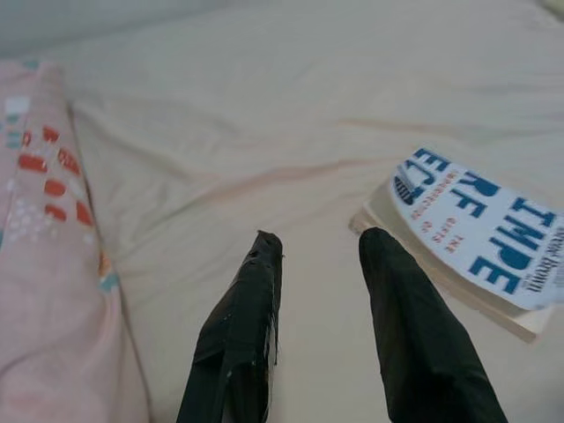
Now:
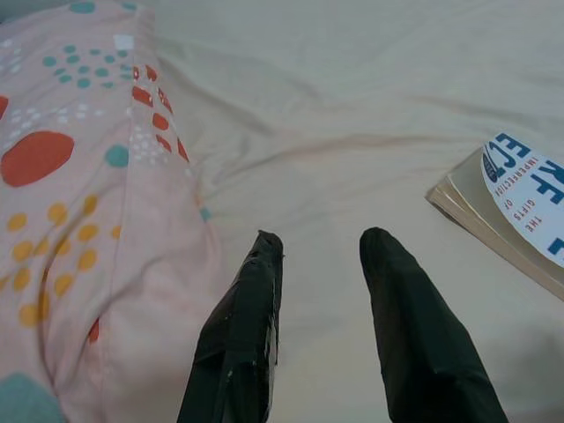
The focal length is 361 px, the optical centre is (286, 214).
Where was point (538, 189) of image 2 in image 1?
[459, 205]
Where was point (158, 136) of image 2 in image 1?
[48, 205]
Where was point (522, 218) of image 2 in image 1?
[442, 239]
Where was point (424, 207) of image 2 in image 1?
[347, 237]
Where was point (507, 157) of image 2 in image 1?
[425, 173]
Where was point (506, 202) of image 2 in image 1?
[424, 224]
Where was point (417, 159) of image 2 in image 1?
[339, 187]
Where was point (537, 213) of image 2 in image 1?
[458, 231]
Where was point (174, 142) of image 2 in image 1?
[71, 207]
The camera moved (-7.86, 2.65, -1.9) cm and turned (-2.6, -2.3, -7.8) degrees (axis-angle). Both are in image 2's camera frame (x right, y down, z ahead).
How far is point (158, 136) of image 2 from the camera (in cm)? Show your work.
In image 1: (48, 205)
Lens distortion: small
With the camera's turn undone = (48, 205) rotated by (2.6, 2.3, 7.8) degrees = (72, 158)
Shift in x = 72 - 158 = -86 px
Pixels from centre = 72 - 286 = -214 px
Depth = (focal length * move right - pixels from centre * move ahead) / shift = (361 * (-7.86) - (-214) * (-1.9)) / (-86) = (-2837.46 - 406.6) / (-86) = -3244.06 / (-86) = 37.7 cm
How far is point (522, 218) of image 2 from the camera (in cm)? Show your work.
In image 1: (442, 239)
Lens distortion: small
With the camera's turn undone = (442, 239) rotated by (2.6, 2.3, 7.8) degrees = (455, 245)
Shift in x = 455 - 522 = -67 px
Pixels from centre = 455 - 286 = 169 px
Depth = (focal length * move right - pixels from centre * move ahead) / shift = (361 * (-7.86) - 169 * (-1.9)) / (-67) = (-2837.46 - (-321.1)) / (-67) = -2516.36 / (-67) = 37.6 cm
